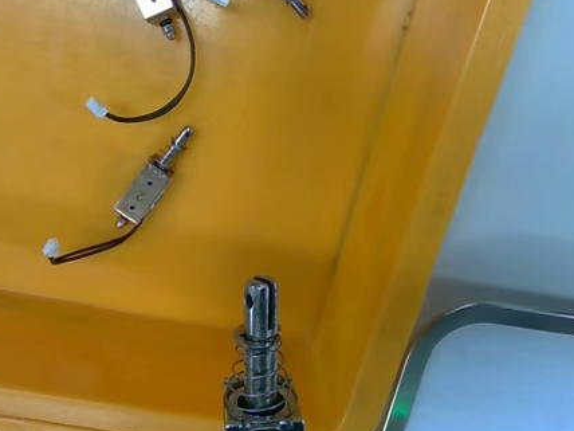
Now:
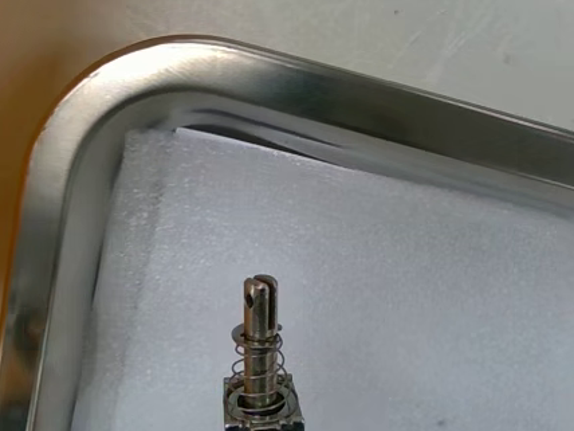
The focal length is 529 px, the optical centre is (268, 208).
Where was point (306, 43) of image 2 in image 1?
[506, 269]
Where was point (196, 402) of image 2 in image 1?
[445, 428]
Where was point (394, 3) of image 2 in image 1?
[549, 248]
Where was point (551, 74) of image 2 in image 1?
out of view
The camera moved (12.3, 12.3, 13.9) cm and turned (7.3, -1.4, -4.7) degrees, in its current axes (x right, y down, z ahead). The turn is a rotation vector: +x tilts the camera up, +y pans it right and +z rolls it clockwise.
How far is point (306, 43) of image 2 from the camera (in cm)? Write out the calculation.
In image 1: (506, 269)
Lens distortion: small
Corrected for the turn = (506, 269) rotated by (-7.3, 1.4, 4.7) degrees = (519, 361)
Disparity in y = 361 - 43 = 318 px
Pixels from centre = 361 - 208 = 153 px
Depth = (focal length · move down - pixels from centre · move ahead) / disparity = (529 · 12.3 - 153 · 13.9) / 318 = (6506.7 - 2126.7) / 318 = 4380 / 318 = 13.8 cm
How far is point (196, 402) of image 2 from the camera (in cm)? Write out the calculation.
In image 1: (445, 428)
Lens distortion: small
Corrected for the turn = (445, 428) rotated by (-7.3, 1.4, 4.7) degrees = (449, 530)
Disparity in x = 449 - 196 = 253 px
Pixels from centre = 449 - 268 = 181 px
Depth = (focal length · move right - pixels from centre · move ahead) / disparity = (529 · 12.3 - 181 · 13.9) / 253 = (6506.7 - 2515.9) / 253 = 3990.8 / 253 = 15.8 cm
